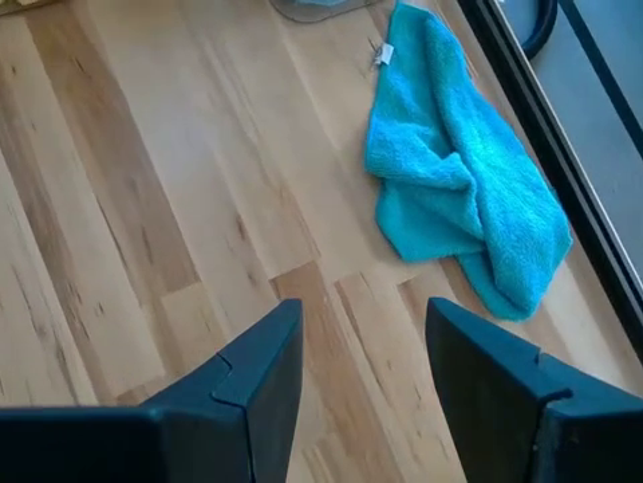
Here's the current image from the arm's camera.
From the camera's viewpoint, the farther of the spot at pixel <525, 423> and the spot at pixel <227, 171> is the spot at pixel <227, 171>.
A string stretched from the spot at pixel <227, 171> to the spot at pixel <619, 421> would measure 31.3 cm.
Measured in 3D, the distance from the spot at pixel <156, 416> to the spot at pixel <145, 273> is 29.0 cm.
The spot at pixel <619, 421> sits 4.5 cm from the camera.
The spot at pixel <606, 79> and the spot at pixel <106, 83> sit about 187.7 cm from each other.
